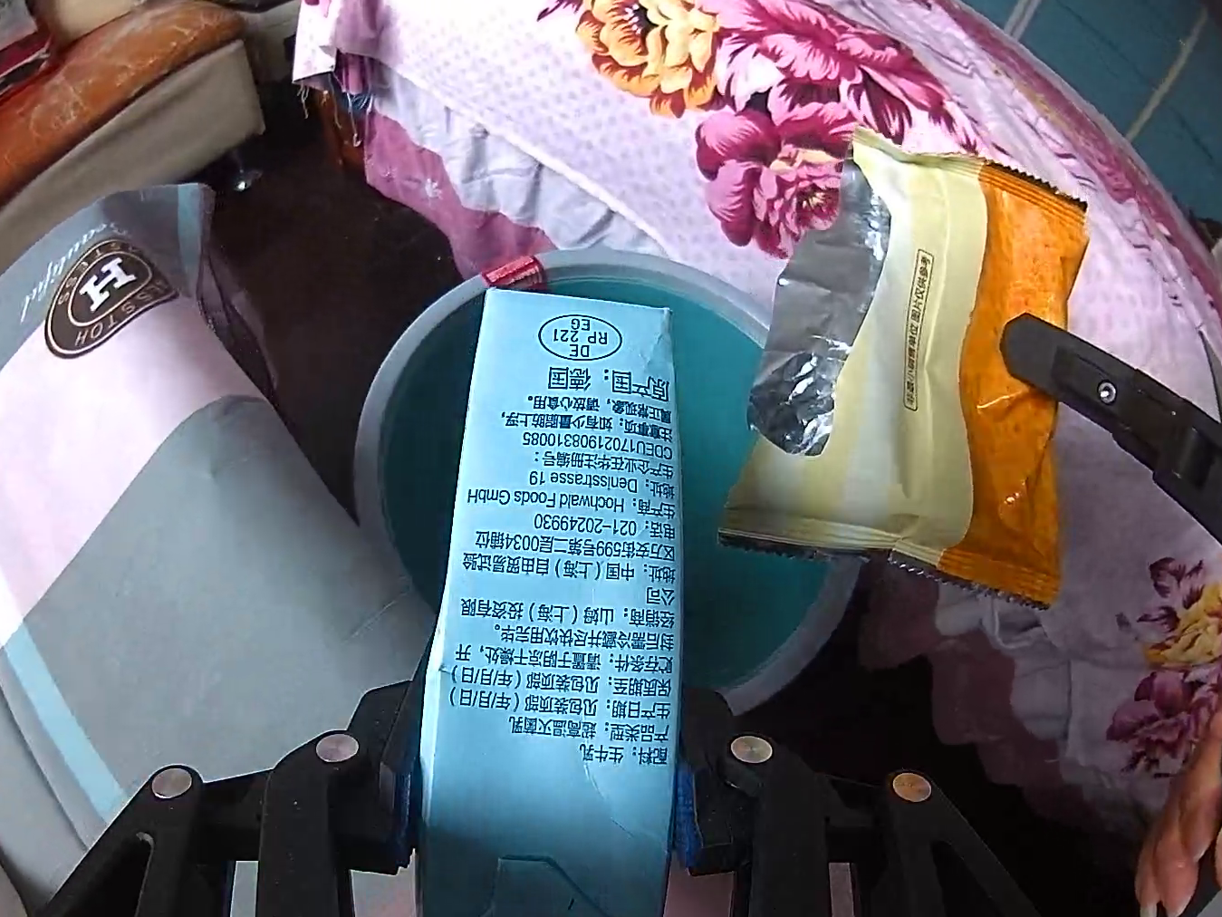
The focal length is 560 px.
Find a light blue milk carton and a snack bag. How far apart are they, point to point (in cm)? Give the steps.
Light blue milk carton: at (552, 689), depth ≈ 8.0 cm
Snack bag: at (899, 444), depth ≈ 11.2 cm
Difference in the image plane ≈ 9.3 cm
Depth difference = 11.2 − 8.0 = 3.2 cm
Distance = √(difference in the image plane² + depth difference²) = √(9.3² + 3.2²) = 9.8 cm
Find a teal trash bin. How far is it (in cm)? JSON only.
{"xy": [416, 402], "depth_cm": 25.2}
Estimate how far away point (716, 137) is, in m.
0.267
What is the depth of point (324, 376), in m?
0.756
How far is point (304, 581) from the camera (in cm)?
15.1
